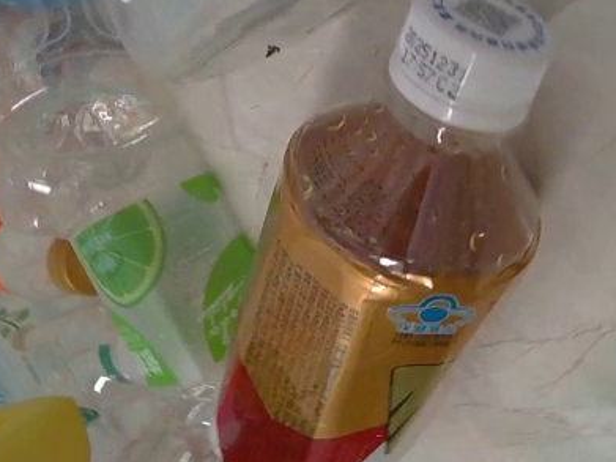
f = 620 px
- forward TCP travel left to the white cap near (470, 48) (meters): 0.04
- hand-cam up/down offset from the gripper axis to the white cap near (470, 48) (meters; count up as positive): +0.05
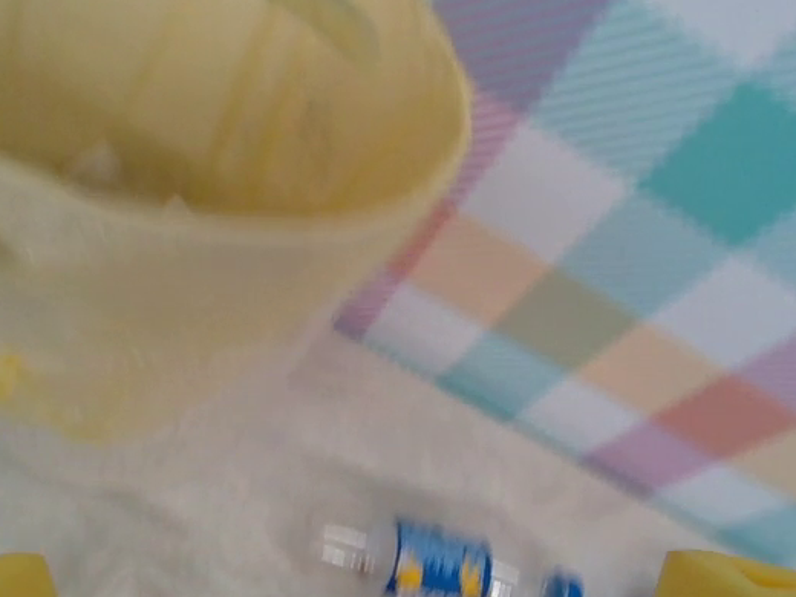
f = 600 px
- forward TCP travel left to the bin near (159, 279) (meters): 0.12
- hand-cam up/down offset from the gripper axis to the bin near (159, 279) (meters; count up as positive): +0.01
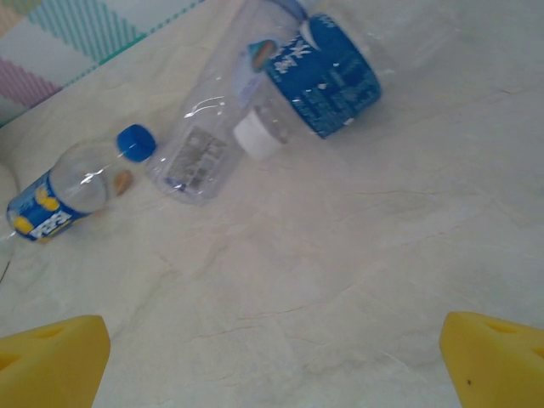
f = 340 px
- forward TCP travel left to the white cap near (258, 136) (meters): 0.14
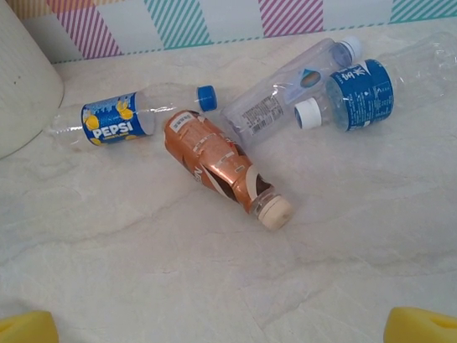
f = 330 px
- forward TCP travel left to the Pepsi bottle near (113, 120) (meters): 0.35
